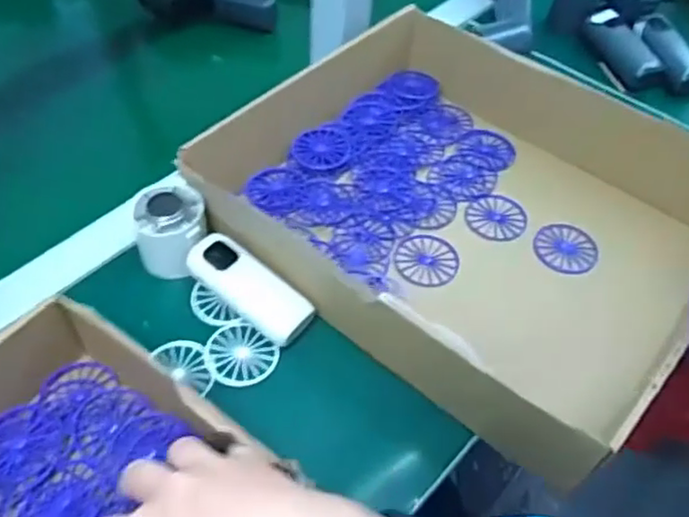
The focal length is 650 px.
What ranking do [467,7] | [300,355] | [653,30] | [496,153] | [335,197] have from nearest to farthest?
[300,355]
[335,197]
[496,153]
[653,30]
[467,7]

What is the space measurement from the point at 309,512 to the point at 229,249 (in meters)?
0.25

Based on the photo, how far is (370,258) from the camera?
51.6cm

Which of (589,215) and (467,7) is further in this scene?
(467,7)

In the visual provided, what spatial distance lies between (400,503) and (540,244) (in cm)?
23.8

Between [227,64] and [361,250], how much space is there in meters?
0.34

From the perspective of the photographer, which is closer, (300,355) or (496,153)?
(300,355)

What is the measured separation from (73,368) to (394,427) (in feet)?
0.74

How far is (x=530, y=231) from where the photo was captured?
546mm

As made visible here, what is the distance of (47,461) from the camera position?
39.4 cm

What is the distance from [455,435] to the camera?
43.5 cm

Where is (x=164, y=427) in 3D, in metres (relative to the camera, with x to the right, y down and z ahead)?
(-0.117, 0.110, 0.416)

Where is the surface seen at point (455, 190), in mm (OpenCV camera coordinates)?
(96, -59, 568)

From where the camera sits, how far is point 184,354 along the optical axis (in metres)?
0.46

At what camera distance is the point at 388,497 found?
44.0 centimetres

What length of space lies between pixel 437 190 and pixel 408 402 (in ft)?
0.66

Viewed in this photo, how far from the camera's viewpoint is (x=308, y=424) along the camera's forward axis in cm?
45.6

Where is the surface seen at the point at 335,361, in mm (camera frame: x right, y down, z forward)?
(-7, 74, 463)

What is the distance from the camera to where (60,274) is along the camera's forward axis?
0.50m

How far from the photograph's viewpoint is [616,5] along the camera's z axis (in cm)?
70.9

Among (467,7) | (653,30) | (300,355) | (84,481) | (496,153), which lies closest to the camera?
(84,481)

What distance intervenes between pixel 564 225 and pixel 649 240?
0.214 feet

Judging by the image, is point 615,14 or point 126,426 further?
point 615,14
